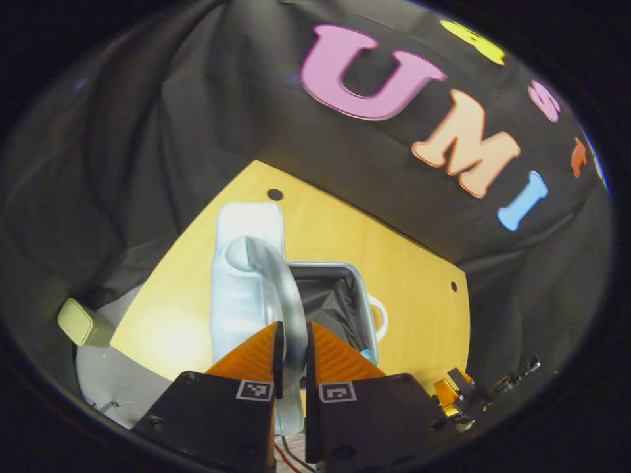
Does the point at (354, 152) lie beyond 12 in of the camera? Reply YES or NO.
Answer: YES.
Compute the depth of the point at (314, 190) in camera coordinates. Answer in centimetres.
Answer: About 72.7 cm.
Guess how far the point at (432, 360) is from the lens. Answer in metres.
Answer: About 0.481 m.
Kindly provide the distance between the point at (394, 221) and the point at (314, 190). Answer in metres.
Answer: About 0.317 m.
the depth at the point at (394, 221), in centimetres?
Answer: About 74.1 cm.
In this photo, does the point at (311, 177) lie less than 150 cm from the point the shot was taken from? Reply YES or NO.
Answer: YES.
